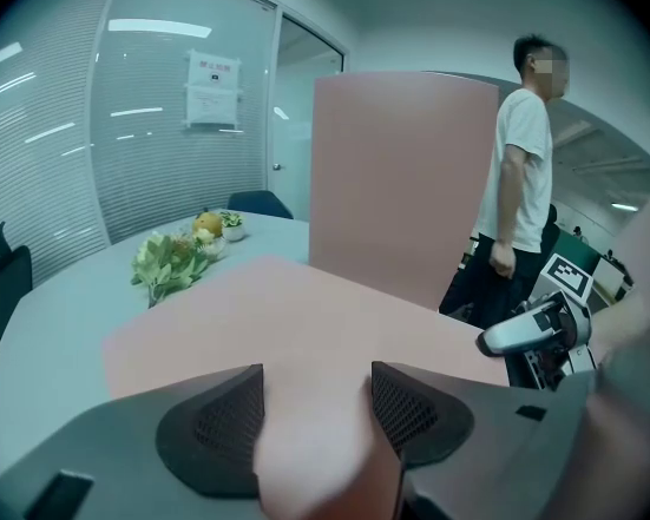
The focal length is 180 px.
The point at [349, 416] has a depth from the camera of 76 mm.
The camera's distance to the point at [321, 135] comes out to 235 mm.
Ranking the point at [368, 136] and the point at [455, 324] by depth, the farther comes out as the point at [368, 136].
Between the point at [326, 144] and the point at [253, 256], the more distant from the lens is the point at [253, 256].
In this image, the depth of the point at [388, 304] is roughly 139 mm.
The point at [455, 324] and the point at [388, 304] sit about 77 mm from each other.
